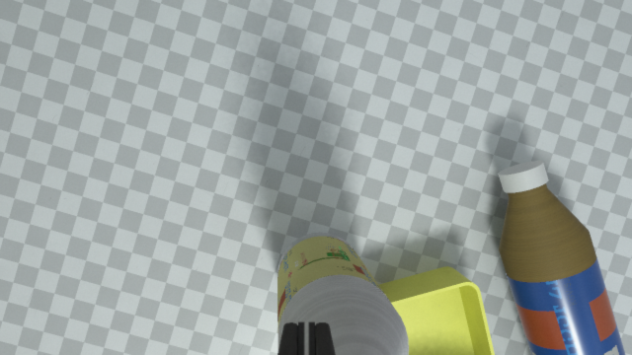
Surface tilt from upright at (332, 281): 0°
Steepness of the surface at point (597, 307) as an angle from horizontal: 20°
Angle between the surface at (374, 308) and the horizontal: 65°
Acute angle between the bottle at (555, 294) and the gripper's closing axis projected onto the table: 71°
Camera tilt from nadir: 6°
